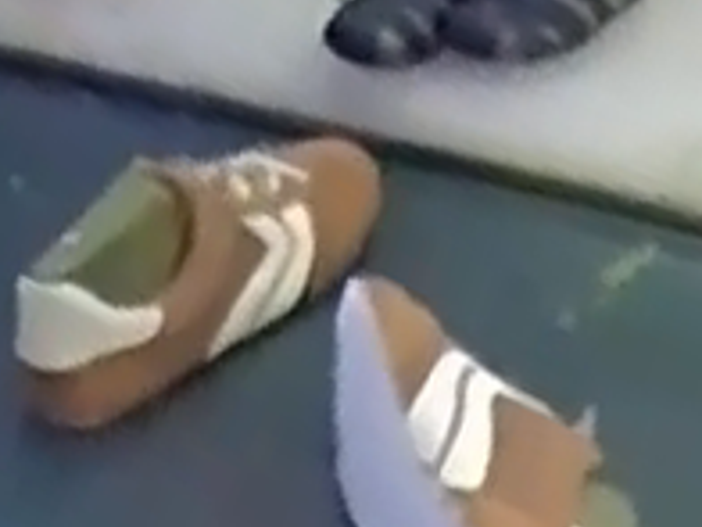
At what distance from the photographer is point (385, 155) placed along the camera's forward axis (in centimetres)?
132.9

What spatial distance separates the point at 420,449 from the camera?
985mm

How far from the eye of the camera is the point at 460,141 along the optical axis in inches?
52.99

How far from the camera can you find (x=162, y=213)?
3.800 feet

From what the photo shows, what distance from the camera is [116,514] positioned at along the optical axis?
112.6 cm

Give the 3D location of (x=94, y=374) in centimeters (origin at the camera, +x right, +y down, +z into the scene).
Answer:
(-12.7, 5.5, 113.8)

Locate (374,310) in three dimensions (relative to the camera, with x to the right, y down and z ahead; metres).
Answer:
(0.011, 0.022, 1.079)

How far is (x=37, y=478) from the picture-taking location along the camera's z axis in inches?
44.88

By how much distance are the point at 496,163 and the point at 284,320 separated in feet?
0.641

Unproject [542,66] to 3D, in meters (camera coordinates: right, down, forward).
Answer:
(0.114, -0.117, 1.364)

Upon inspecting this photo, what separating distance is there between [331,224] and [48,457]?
220 millimetres

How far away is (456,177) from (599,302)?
0.156 metres

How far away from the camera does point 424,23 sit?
1.360 metres

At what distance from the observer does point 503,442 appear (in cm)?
98.5

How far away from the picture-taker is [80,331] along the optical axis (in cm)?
112.7
